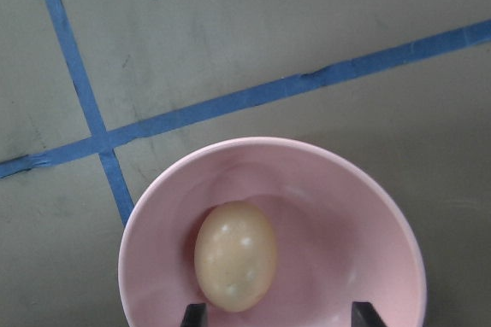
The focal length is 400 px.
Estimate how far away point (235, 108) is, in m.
0.216
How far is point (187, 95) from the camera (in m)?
0.220
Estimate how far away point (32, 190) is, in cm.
24.8
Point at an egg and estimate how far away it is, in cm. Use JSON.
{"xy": [236, 244], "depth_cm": 19.5}
